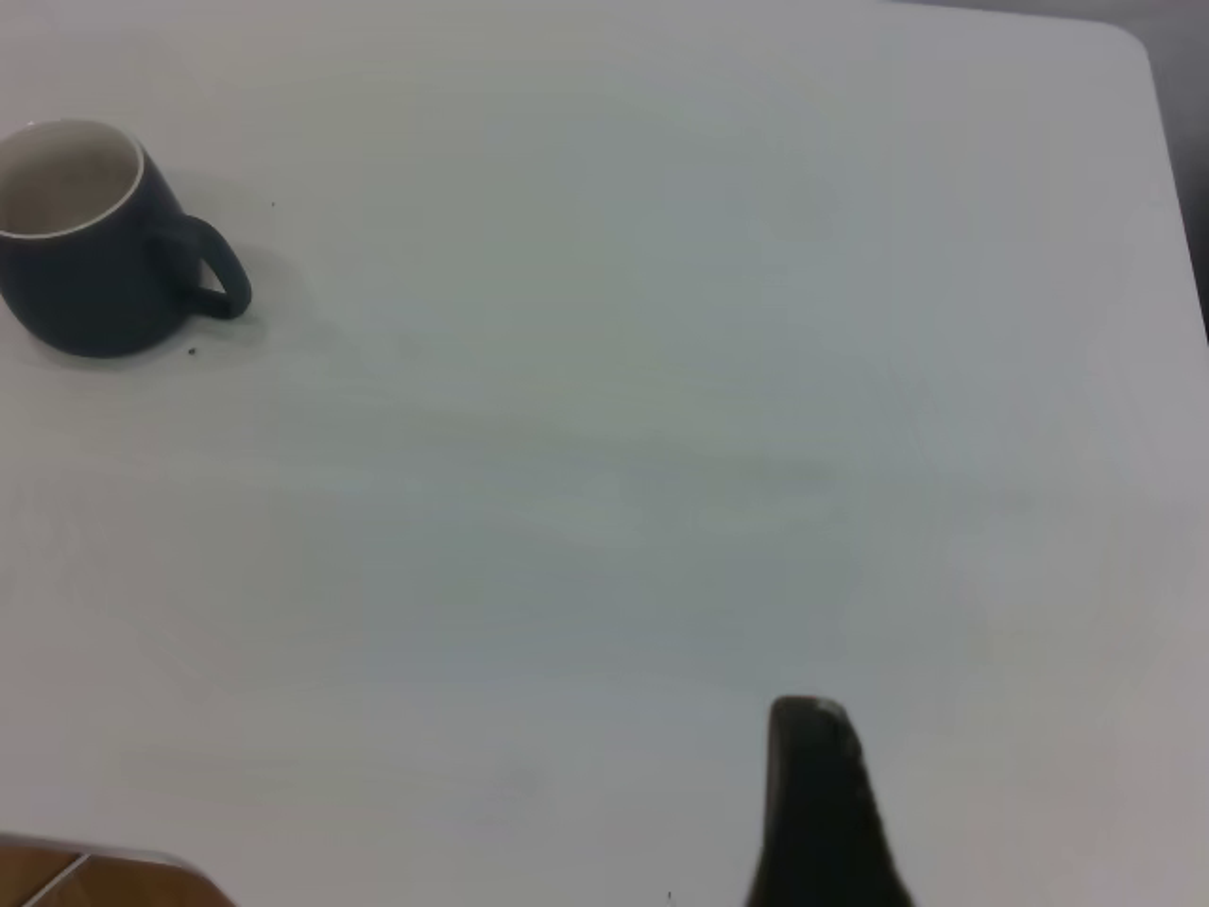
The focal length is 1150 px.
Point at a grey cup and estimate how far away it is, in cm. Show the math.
Pixel: (76, 256)
Edges: (125, 135), (125, 354)
Apparent size = 354 − 135 = 219 px
Physical size ≈ 10.2 cm
Distance from the camera = focal length × physical size / apparent size = 1150 × 10.2 / 219 = 53.6 cm
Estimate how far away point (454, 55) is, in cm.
66.7
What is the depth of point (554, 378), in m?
0.554
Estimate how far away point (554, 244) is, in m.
0.596
